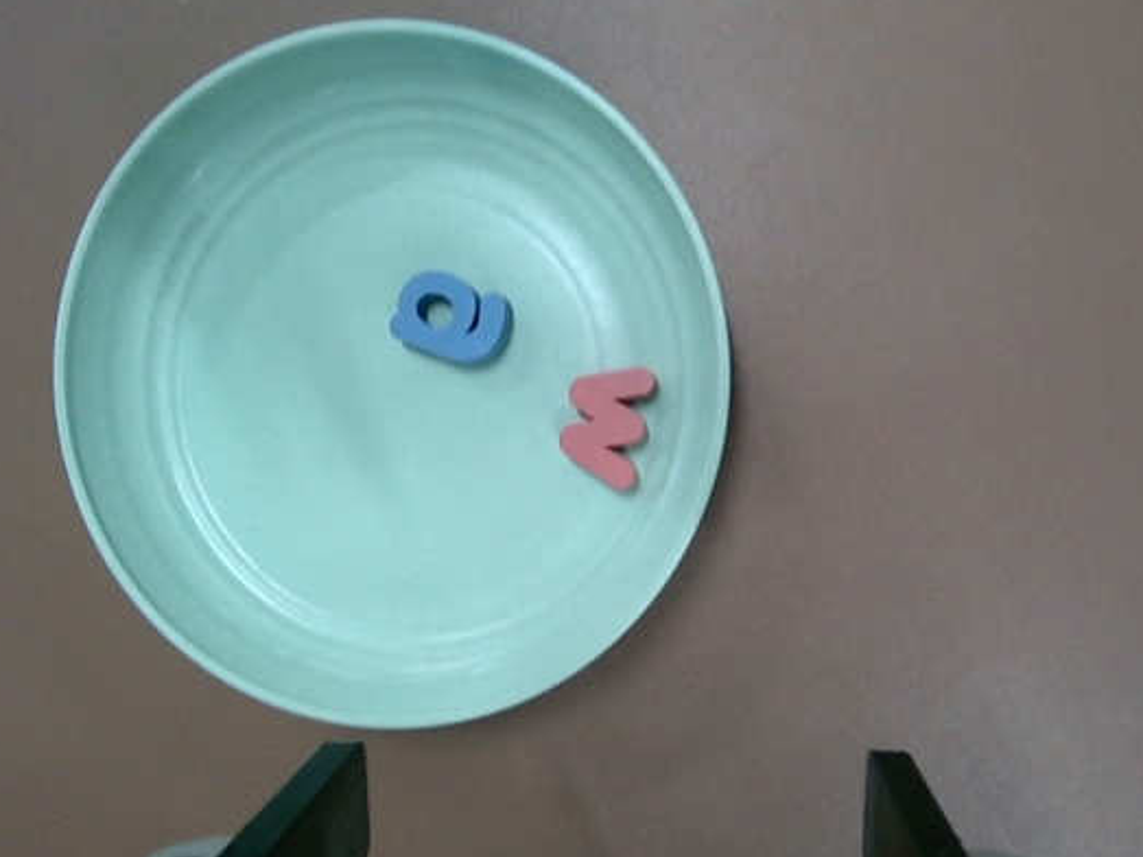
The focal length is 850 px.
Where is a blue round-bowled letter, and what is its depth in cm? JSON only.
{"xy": [451, 322], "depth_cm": 25.2}
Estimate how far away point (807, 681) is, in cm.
25.8
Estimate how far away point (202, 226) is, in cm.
25.8
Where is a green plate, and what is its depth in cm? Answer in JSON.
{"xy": [293, 527], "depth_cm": 26.5}
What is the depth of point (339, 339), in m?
0.26
